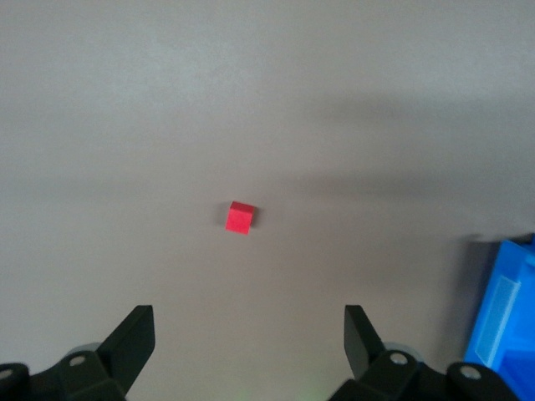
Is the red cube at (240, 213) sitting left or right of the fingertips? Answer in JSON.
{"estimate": "left"}

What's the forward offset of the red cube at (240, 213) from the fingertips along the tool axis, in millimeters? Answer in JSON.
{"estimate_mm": 308}

